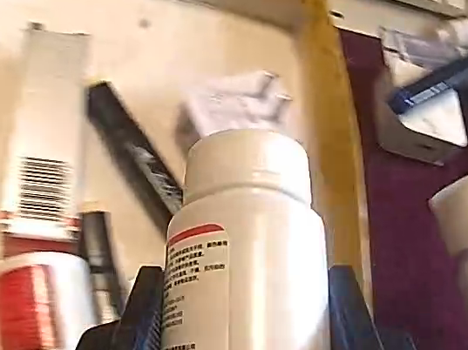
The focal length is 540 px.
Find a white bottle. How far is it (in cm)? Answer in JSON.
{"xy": [244, 338], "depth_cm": 9.1}
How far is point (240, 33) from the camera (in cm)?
28.9
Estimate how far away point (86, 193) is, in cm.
21.2
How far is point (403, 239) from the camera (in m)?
0.26
